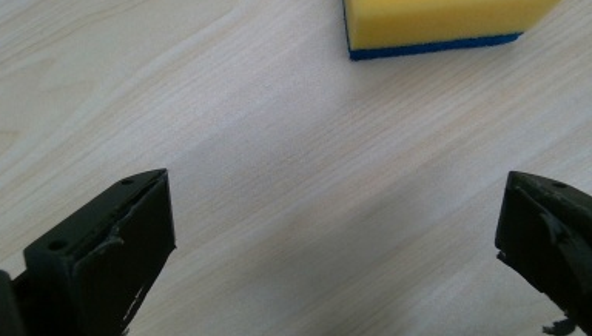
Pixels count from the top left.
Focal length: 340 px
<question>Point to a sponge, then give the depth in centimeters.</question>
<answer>(447, 14), 11cm</answer>
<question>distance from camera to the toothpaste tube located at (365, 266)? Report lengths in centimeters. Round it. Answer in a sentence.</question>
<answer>This image doesn't seem to have a toothpaste tube in it.</answer>
